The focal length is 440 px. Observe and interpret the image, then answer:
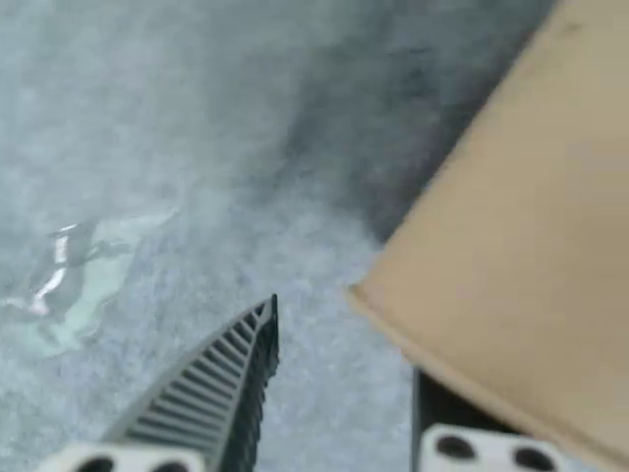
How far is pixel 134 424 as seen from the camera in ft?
0.271

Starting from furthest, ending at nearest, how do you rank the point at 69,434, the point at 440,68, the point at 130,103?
the point at 69,434 > the point at 130,103 > the point at 440,68

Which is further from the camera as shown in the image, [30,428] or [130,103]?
[30,428]

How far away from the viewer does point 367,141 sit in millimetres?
147

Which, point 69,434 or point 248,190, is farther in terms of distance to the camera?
point 69,434

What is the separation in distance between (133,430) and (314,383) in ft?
0.352

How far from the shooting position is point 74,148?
0.169 metres

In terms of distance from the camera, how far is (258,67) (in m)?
0.147

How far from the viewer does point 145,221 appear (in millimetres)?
173

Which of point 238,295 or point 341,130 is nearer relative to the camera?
point 341,130

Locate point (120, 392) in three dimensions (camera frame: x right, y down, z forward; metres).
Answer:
(-0.087, 0.071, 0.202)

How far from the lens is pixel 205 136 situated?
158 mm

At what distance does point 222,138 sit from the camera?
157 millimetres

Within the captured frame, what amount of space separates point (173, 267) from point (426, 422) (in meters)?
0.124

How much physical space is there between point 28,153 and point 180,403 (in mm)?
137

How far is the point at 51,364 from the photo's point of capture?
205 millimetres

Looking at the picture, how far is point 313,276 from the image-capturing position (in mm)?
166

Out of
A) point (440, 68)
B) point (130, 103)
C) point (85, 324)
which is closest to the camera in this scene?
point (440, 68)

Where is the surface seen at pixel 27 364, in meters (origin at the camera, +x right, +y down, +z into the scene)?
(-0.134, 0.060, 0.208)

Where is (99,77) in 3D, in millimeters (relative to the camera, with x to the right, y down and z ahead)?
(-76, -57, 159)

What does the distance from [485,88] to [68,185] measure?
0.155 metres

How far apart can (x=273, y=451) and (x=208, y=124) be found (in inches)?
5.54

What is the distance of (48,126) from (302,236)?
105mm
